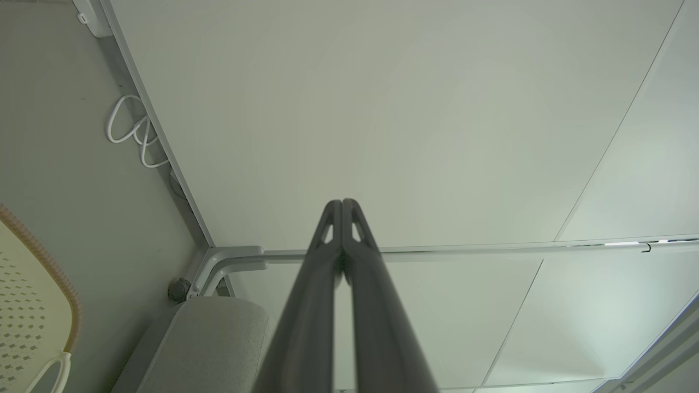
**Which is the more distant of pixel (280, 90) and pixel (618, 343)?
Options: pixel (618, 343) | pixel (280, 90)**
pixel (618, 343)

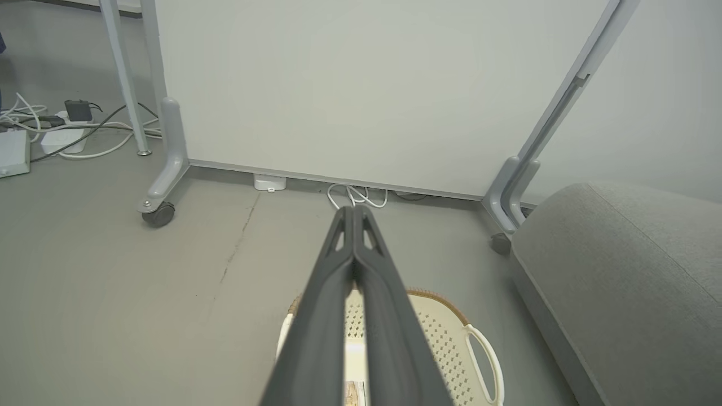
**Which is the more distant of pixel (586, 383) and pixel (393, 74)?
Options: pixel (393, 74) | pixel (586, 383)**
pixel (393, 74)

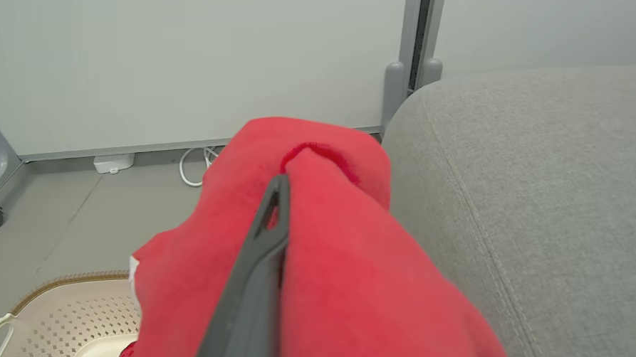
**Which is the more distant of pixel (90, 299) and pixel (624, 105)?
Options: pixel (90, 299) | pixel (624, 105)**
pixel (90, 299)

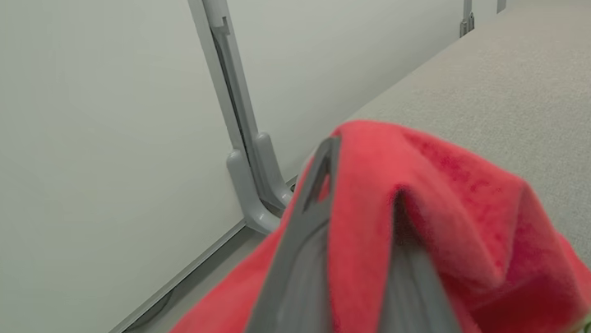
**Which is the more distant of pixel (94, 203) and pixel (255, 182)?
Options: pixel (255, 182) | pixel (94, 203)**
pixel (255, 182)

